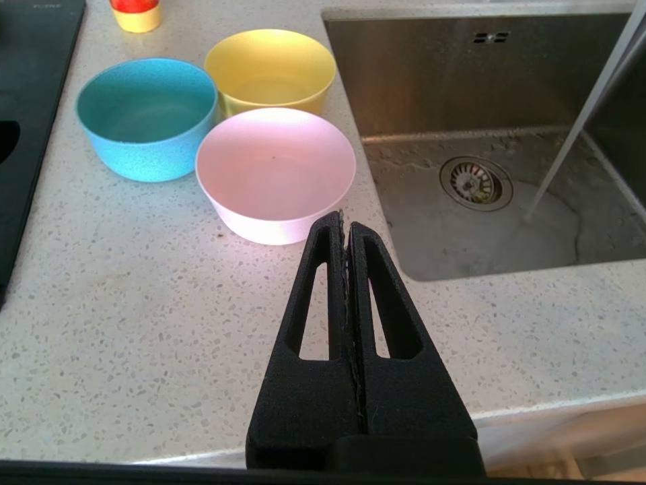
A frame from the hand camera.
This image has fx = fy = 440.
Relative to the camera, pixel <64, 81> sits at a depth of 430 millimeters.
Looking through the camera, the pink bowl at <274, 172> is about 374 millimeters away.
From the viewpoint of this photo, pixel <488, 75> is 704 millimeters away.
